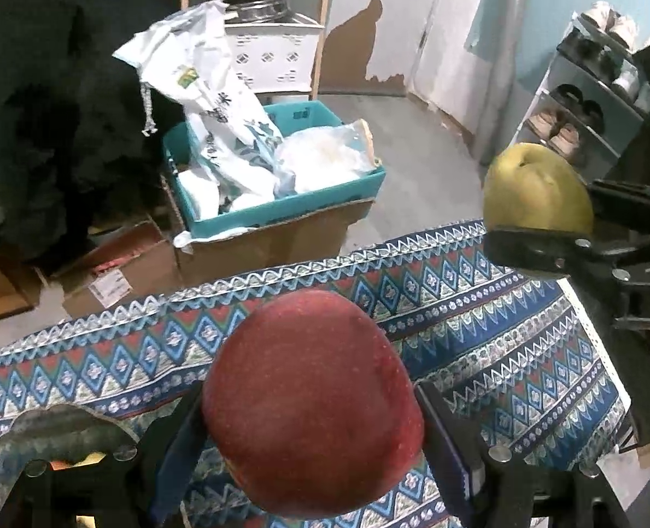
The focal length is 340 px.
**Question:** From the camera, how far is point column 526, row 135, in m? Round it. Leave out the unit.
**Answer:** 1.01

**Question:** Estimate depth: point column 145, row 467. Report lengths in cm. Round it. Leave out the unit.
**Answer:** 6

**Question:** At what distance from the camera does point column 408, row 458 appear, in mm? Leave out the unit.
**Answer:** 76

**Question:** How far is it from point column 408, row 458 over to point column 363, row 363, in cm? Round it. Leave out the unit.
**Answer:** 3

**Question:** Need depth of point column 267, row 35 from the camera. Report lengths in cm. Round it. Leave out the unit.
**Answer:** 54

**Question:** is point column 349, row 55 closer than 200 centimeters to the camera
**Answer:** yes

